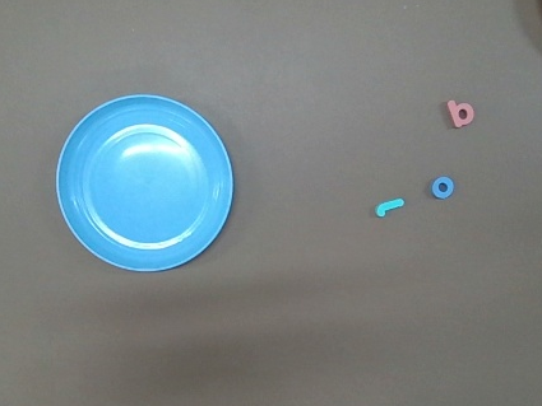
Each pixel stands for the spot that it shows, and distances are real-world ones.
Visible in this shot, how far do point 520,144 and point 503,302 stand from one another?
190 millimetres

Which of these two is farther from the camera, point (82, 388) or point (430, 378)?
point (430, 378)

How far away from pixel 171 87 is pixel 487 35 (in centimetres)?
36.4

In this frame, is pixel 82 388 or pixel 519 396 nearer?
pixel 82 388

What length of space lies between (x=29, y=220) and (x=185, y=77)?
24.7cm

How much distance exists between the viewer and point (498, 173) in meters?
0.61

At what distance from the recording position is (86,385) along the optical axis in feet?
1.88

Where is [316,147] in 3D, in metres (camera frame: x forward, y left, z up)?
(0.586, -0.052, 0.064)

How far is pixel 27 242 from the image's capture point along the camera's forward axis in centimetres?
55.8

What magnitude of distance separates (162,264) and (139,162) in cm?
12.0

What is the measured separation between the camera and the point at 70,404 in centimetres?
57.3

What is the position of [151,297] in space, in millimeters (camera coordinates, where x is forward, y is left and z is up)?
(576, 144, -113)

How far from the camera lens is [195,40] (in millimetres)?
565

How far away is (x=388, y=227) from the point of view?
0.60 meters

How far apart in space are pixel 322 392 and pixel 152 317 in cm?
22.8

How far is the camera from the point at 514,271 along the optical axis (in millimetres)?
617

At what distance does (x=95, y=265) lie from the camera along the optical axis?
0.57 m

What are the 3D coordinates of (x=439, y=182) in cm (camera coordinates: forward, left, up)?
(59.9, -19.5, 2.3)

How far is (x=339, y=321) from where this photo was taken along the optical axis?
600 mm

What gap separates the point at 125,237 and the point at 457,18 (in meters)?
0.45

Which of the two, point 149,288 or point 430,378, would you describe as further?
point 430,378
